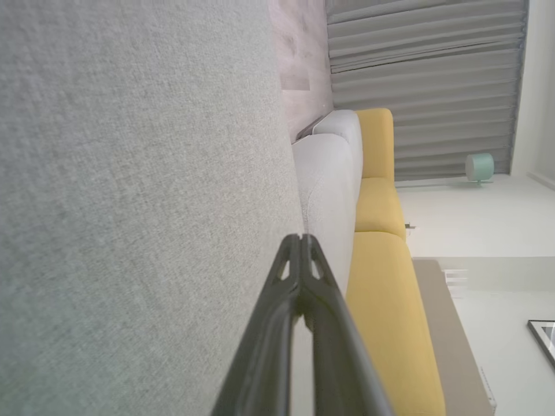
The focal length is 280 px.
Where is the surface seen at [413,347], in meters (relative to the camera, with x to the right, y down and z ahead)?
(0.451, 0.464, 0.879)

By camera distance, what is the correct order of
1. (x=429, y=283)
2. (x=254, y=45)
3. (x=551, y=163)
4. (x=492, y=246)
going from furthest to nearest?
(x=551, y=163), (x=492, y=246), (x=429, y=283), (x=254, y=45)

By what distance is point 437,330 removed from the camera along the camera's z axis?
1283 mm

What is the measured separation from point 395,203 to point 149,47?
2190 mm

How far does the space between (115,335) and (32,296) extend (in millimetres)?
41

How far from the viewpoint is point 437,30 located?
115.59 inches

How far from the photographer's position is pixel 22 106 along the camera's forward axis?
0.10 meters

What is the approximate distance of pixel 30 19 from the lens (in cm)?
10.7

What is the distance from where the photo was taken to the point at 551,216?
2109 mm

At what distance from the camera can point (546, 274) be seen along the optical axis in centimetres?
167.8

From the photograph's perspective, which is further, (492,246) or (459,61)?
(459,61)

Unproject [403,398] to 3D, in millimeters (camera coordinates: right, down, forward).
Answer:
(353, 535, 733)

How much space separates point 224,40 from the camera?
23.3cm

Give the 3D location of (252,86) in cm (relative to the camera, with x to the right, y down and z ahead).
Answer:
(-2.3, -11.4, 27.2)

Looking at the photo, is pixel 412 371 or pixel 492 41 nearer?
pixel 412 371

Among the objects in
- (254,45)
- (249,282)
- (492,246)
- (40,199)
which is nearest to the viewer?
(40,199)

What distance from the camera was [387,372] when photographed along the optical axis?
808 mm

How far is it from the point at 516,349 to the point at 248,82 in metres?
1.95

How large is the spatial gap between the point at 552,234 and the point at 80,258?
2.73 meters

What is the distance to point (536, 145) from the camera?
294.7cm

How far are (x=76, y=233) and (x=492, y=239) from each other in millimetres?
2483

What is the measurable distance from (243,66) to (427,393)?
938 mm

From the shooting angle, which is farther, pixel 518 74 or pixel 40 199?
pixel 518 74
